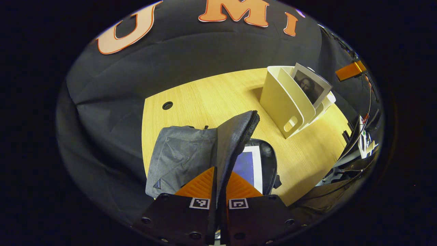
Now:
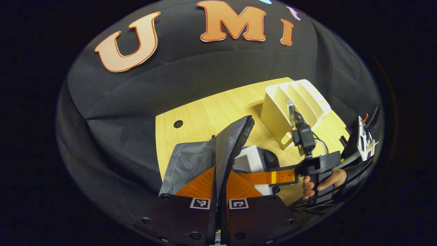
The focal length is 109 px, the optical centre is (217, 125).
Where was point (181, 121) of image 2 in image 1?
[170, 103]
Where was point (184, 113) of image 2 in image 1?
[175, 95]
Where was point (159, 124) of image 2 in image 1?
[148, 106]
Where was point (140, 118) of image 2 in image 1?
[129, 101]
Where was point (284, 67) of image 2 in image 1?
[286, 56]
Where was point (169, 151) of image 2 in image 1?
[154, 136]
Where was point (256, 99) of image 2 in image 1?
[256, 83]
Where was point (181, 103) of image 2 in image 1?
[172, 84]
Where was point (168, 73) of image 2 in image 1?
[161, 51]
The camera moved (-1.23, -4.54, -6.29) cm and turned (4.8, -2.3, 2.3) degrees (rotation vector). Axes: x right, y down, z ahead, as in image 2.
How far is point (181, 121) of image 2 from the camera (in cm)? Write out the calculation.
In image 1: (170, 103)
Lens distortion: too large to triangulate
Depth by eye ≈ 55.6 cm
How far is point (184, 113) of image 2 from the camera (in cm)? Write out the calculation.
In image 1: (175, 95)
Lens distortion: too large to triangulate
Depth by eye ≈ 58.8 cm
